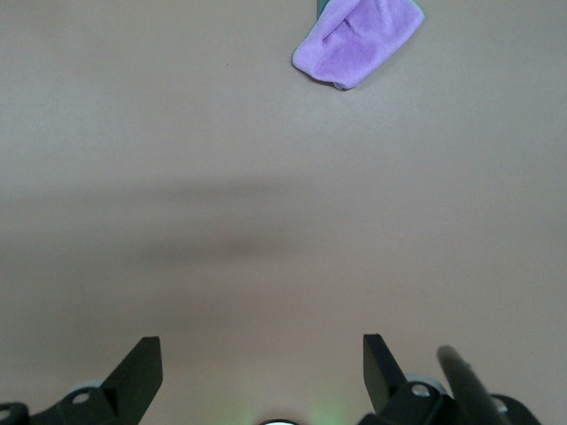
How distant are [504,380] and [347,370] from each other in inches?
11.57

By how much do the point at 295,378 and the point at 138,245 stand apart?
1.245 ft

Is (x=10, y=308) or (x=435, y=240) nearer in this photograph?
(x=435, y=240)

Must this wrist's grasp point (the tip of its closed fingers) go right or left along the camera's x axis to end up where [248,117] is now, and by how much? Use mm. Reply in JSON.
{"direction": "left", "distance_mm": 49}

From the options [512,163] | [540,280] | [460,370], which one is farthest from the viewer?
[540,280]

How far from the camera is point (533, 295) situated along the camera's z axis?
601mm

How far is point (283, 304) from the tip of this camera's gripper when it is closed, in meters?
0.463

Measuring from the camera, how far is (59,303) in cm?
62.6

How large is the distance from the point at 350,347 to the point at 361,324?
5.0cm

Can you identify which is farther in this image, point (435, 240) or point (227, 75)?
point (435, 240)

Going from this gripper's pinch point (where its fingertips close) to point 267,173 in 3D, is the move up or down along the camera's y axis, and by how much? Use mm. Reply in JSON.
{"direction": "up", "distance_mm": 126}

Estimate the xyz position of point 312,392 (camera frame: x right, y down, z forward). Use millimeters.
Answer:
(51, 342, 650)

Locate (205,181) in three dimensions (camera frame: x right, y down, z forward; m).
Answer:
(-0.134, -0.055, 0.576)

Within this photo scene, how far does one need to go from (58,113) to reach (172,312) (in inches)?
15.37

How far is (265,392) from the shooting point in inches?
25.71

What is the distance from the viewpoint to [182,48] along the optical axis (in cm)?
53.5

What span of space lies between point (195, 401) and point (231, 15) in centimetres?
69.2

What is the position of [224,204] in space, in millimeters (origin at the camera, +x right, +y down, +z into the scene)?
(-104, -15, 583)

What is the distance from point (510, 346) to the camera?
62.2 cm

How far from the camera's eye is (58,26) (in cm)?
53.3

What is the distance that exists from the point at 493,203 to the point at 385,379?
56.0cm

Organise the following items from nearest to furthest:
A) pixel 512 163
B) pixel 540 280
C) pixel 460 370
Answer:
pixel 460 370
pixel 512 163
pixel 540 280

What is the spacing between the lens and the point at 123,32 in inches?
20.95

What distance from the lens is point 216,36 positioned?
0.531 meters

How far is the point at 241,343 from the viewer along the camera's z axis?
0.633 m

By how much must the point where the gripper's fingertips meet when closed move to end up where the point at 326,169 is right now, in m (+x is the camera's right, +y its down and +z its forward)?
(0.078, -0.133, 0.403)

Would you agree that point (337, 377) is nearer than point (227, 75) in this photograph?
No
